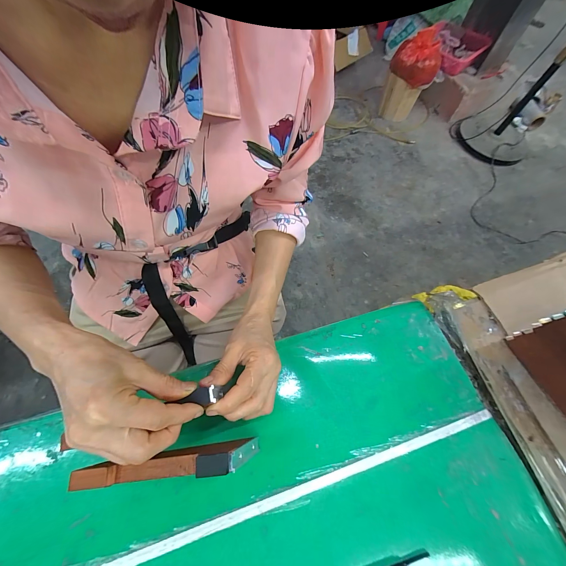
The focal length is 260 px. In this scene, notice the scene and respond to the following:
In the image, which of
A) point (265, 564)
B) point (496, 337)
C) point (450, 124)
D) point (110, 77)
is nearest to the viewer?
point (110, 77)

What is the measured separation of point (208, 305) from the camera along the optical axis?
0.41 meters

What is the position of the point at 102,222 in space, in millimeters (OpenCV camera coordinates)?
(-137, -46, 197)

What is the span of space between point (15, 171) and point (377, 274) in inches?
46.57

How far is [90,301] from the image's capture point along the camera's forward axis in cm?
39.8

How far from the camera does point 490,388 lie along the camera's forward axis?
320 millimetres

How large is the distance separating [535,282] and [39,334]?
59.7 cm

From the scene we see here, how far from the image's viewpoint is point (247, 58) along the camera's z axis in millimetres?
178

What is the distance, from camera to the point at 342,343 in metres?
0.34

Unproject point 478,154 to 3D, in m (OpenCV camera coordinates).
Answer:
(1.137, -0.746, 1.503)

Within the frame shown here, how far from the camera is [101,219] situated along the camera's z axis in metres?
0.20

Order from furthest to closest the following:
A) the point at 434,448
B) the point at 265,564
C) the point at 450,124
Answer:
the point at 450,124, the point at 434,448, the point at 265,564

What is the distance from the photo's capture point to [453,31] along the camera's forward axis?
1553 millimetres

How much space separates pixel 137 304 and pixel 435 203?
1.49 metres

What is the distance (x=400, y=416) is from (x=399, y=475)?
0.06 meters

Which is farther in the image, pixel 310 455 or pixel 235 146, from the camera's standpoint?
pixel 310 455

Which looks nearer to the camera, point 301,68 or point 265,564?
point 301,68

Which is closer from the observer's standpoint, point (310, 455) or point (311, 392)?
point (310, 455)

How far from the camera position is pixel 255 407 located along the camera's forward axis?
24.6 cm

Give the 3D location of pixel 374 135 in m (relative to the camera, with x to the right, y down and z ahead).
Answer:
(0.550, -0.883, 1.551)

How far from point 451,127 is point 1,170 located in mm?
2109

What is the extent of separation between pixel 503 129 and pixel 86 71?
6.812 ft

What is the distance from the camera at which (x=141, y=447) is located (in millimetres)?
189
